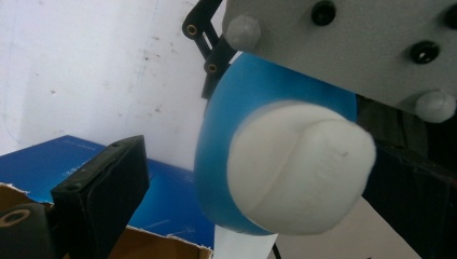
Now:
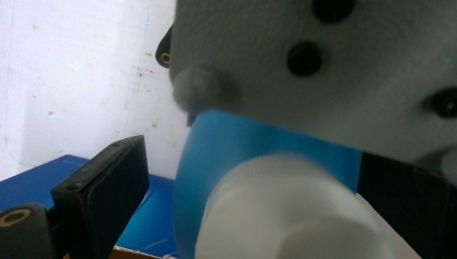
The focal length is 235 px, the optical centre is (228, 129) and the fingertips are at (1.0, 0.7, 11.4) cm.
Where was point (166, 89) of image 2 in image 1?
[172, 74]
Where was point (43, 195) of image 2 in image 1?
[41, 174]
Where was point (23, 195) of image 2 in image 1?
[19, 173]
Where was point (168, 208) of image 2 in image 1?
[171, 192]
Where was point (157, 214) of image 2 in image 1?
[160, 196]
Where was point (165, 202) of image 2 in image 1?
[167, 186]
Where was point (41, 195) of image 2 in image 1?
[39, 173]
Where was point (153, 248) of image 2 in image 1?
[157, 227]
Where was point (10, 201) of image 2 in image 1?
[6, 177]
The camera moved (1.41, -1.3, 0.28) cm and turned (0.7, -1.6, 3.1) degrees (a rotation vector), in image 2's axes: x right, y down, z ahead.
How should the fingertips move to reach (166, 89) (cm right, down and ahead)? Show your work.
Match in image 1: (172, 74)
Lens distortion: small
Corrected for the turn = (172, 74) rotated by (-0.7, 1.6, -3.1) degrees = (176, 80)
Disparity in x = 176 - 166 = 10 px
Pixels from centre = 176 - 228 = -52 px
Depth = (focal length · move right - pixels from centre · move ahead) / disparity = (235 · 1.41 - (-52) · 0.28) / 10 = (331.35 - (-14.56)) / 10 = 345.91 / 10 = 34.6 cm
Right of the camera = (x - centre x) · depth / focal length = (166 - 228) · 34.6 / 235 = -9.1 cm
Down from the camera = (y - centre y) · depth / focal length = (89 - 129) · 34.6 / 235 = -5.9 cm
From the fingertips = (right, down, depth) - fingertips = (-9.1, -5.9, 34.6) - (1.0, 0.7, 11.4) = (-10.1, -6.6, 23.2) cm
Between the fingers? no
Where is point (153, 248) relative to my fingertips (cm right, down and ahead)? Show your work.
Match in image 1: (157, 227)
Lens distortion: small
Corrected for the turn = (157, 227) rotated by (-0.7, 1.6, -3.1) degrees = (169, 233)
Disparity in x = 169 - 153 = 16 px
Pixels from centre = 169 - 228 = -59 px
Depth = (focal length · move right - pixels from centre · move ahead) / disparity = (235 · 1.41 - (-59) · 0.28) / 16 = (331.35 - (-16.52)) / 16 = 347.87 / 16 = 21.7 cm
Right of the camera = (x - centre x) · depth / focal length = (153 - 228) · 21.7 / 235 = -6.9 cm
Down from the camera = (y - centre y) · depth / focal length = (248 - 129) · 21.7 / 235 = 11.0 cm
From the fingertips = (right, down, depth) - fingertips = (-6.9, 11.0, 21.7) - (1.0, 0.7, 11.4) = (-7.9, 10.3, 10.3) cm
Between the fingers? no
